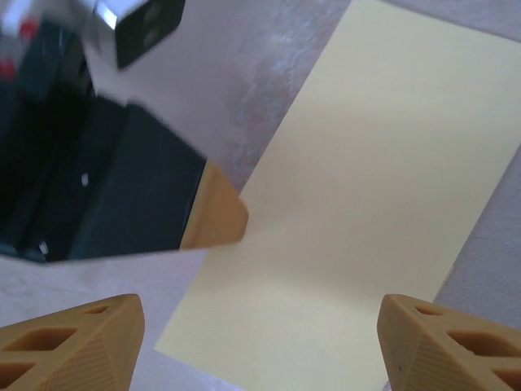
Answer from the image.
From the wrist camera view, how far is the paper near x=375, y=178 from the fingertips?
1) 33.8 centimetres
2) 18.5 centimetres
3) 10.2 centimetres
3) 10.2 centimetres
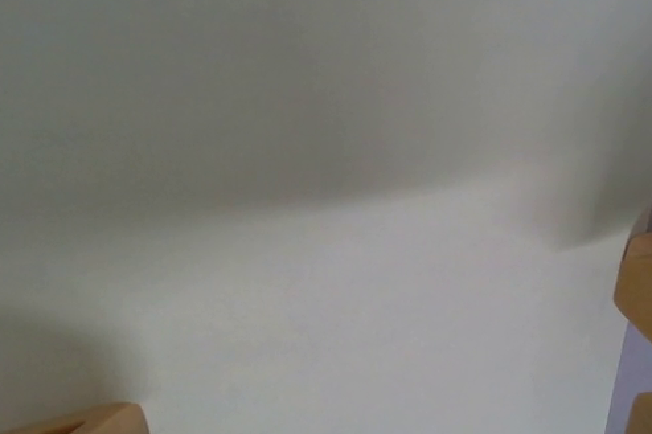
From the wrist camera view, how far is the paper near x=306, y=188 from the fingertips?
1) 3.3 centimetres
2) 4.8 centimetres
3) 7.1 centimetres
2) 4.8 centimetres
